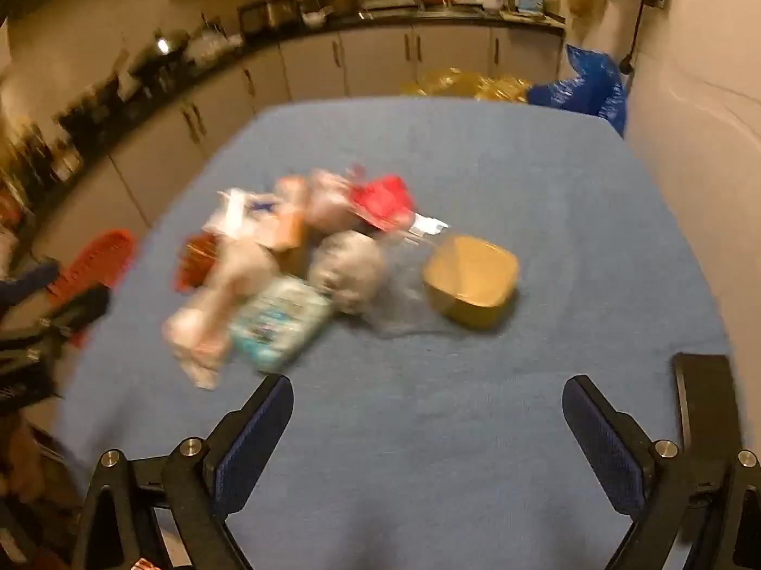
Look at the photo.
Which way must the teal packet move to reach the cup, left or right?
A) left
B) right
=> B
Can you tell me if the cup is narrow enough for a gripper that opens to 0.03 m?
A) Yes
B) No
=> B
